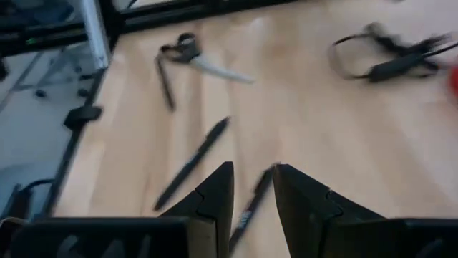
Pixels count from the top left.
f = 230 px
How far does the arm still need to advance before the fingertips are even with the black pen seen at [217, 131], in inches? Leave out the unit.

7.3

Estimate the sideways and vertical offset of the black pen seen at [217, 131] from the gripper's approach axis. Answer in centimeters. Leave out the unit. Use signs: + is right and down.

(-2.8, 5.1)

